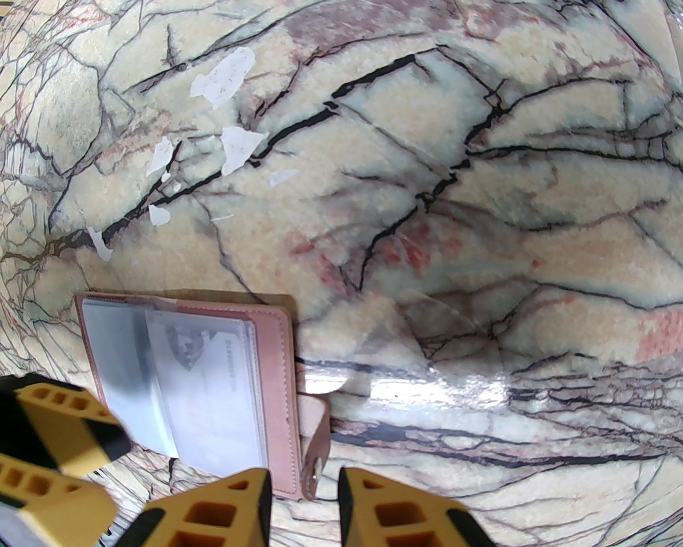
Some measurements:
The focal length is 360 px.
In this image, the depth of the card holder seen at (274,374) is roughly 14.5 cm.
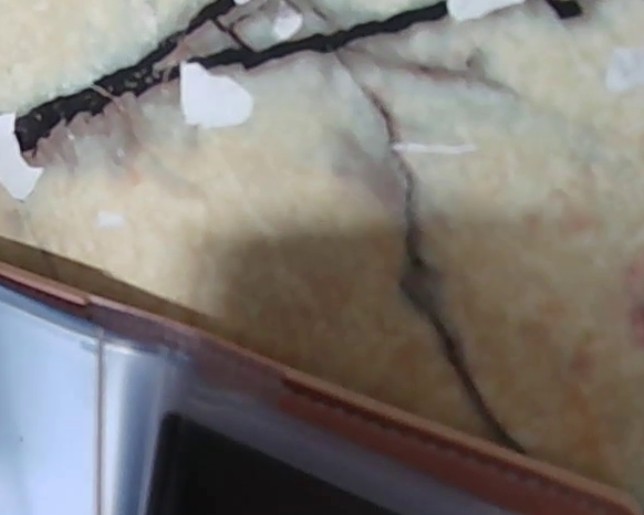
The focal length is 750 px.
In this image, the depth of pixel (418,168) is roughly 10.4 cm.
